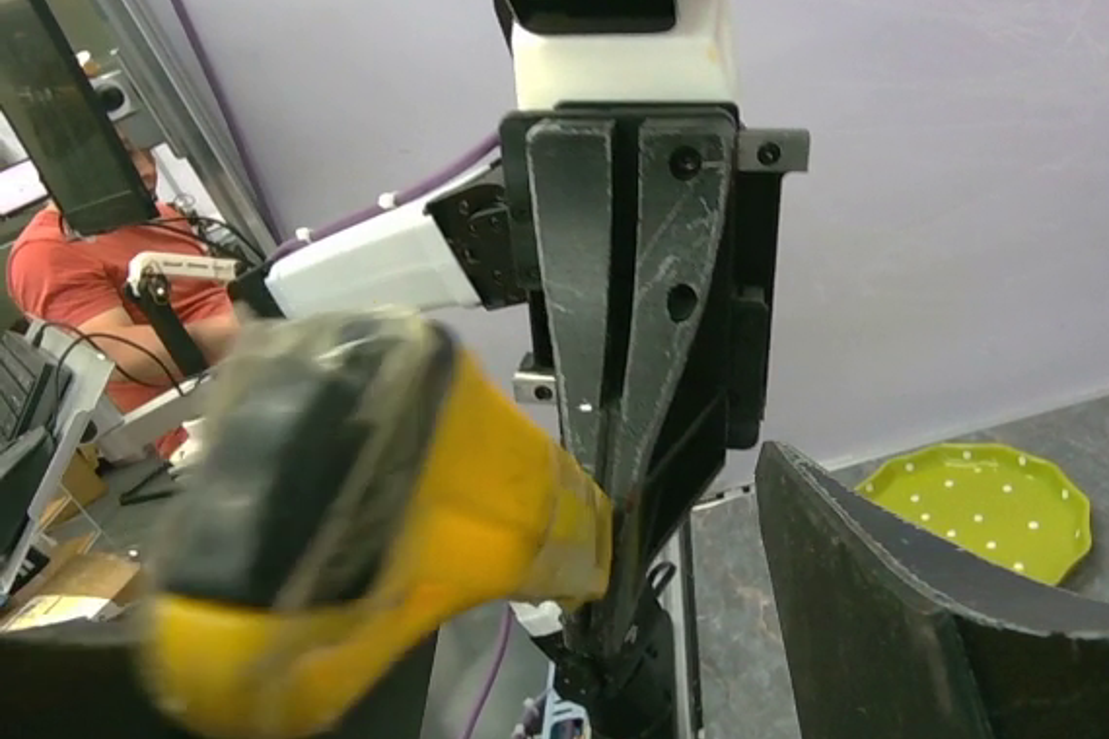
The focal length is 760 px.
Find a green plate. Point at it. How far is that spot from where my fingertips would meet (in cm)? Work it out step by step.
Where the fingertips would meet: at (609, 458), depth ≈ 14.9 cm
Green plate: at (997, 500), depth ≈ 66.5 cm
Ahead = object depth − fingertip depth = 66.5 − 14.9 = 51.6 cm
Right of the fingertips ≈ 33.4 cm
Down from the fingertips ≈ 11.0 cm
Distance = √(ahead² + right² + down²) = √(51.6² + 33.4² + 11.0²) = 62.4 cm
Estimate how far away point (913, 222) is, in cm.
73.7
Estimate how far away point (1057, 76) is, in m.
0.669
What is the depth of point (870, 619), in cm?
8.6
